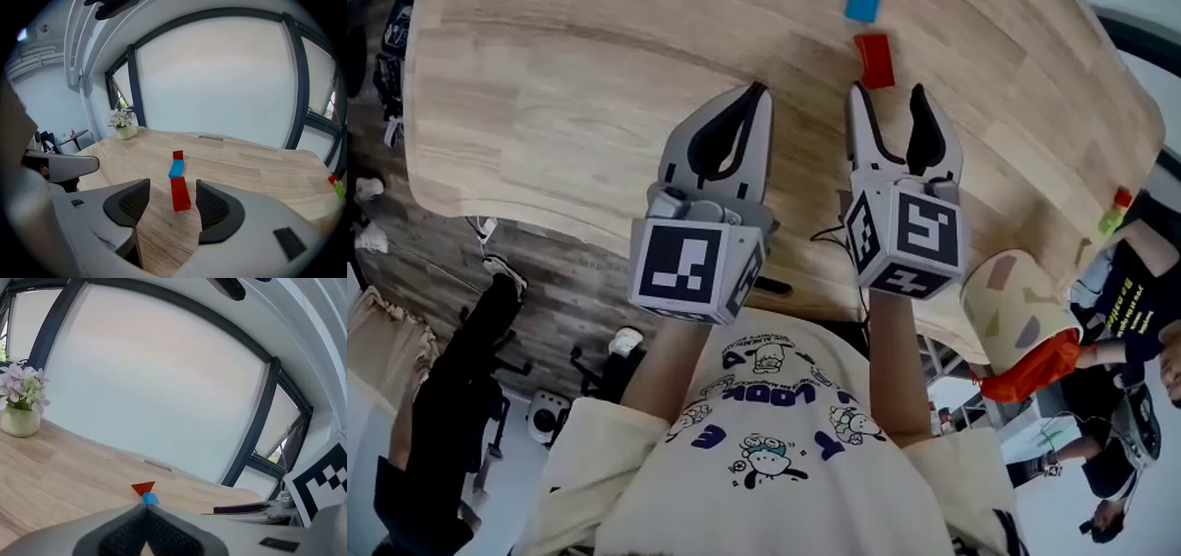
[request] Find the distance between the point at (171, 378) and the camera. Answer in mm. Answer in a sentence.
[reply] In this image, the depth of the point at (171, 378) is roughly 845 millimetres.
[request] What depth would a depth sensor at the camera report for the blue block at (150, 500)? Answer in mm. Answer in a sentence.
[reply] From where the picture was taken, the blue block at (150, 500) is about 231 millimetres away.
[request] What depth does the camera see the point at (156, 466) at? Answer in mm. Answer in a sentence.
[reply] By my estimate, the point at (156, 466) is 461 millimetres from the camera.
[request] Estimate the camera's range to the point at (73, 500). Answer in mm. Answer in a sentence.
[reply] Relative to the camera, the point at (73, 500) sits at a depth of 141 millimetres.
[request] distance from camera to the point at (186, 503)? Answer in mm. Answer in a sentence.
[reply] The estimated depth of the point at (186, 503) from the camera is 303 millimetres.
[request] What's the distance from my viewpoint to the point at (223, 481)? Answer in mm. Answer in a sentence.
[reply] By my estimate, the point at (223, 481) is 984 millimetres from the camera.
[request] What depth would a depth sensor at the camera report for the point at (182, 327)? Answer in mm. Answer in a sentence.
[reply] From where the picture was taken, the point at (182, 327) is about 842 millimetres away.
